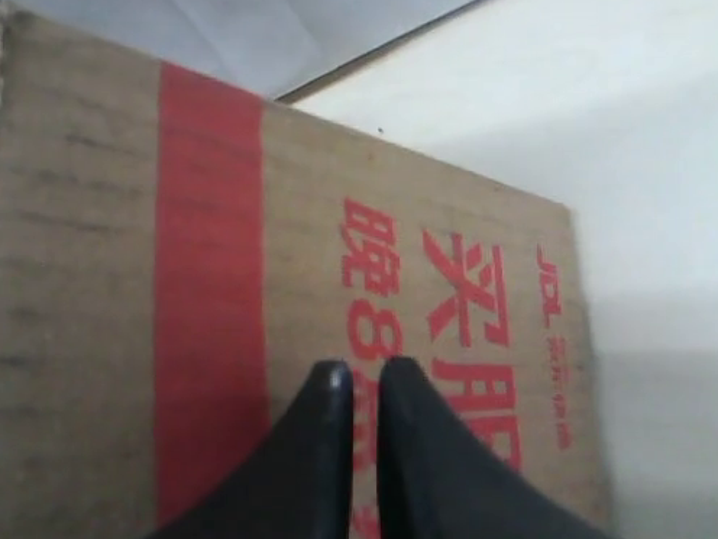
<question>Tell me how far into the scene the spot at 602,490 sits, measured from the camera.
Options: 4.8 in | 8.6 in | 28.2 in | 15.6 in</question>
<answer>8.6 in</answer>
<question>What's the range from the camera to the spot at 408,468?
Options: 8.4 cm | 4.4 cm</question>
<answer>8.4 cm</answer>
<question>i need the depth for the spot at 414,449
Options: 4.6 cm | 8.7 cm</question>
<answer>8.7 cm</answer>
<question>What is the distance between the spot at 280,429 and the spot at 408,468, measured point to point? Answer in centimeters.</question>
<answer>1.7 cm</answer>
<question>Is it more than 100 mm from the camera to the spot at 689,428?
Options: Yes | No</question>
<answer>Yes</answer>
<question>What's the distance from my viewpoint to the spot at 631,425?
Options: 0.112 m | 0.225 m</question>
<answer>0.225 m</answer>
